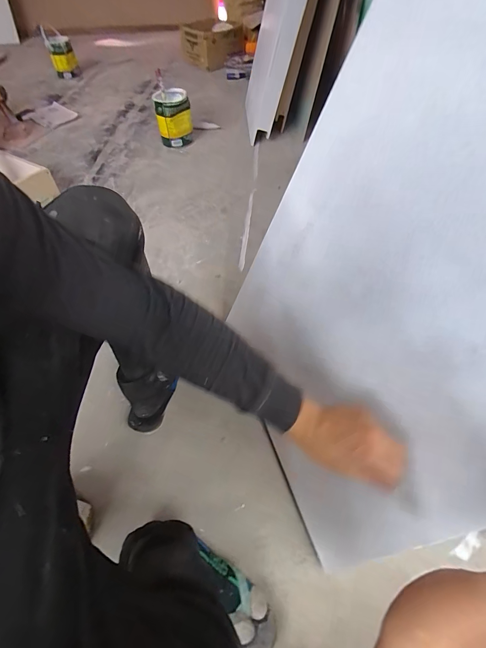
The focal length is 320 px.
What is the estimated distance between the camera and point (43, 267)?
0.908ft

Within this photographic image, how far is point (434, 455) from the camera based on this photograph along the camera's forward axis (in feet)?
1.256

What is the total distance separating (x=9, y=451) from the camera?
31.8 cm

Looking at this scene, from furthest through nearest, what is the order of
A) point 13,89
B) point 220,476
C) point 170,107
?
1. point 13,89
2. point 170,107
3. point 220,476

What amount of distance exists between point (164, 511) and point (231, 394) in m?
0.389

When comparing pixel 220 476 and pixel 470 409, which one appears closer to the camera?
pixel 470 409

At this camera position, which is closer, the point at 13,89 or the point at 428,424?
the point at 428,424

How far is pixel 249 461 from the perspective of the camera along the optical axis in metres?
0.684

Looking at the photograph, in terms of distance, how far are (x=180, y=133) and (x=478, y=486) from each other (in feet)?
5.009

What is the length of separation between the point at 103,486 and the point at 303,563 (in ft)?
1.369

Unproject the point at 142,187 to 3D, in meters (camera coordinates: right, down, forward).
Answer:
(-0.424, -0.577, 1.354)

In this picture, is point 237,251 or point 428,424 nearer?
point 428,424

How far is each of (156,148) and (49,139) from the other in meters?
0.533

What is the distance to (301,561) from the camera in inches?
22.76

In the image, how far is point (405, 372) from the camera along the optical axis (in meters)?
0.420

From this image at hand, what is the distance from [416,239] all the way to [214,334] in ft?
0.933

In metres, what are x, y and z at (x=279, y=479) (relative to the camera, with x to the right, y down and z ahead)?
(0.076, 0.320, 0.658)

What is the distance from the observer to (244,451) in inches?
27.33

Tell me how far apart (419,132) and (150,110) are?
5.264 feet

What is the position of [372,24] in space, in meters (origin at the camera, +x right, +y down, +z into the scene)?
(0.168, -0.388, 0.415)

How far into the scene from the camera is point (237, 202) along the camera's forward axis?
121.5 centimetres

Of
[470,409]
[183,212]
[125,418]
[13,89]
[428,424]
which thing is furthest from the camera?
[13,89]

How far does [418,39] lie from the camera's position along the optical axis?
35.3 centimetres
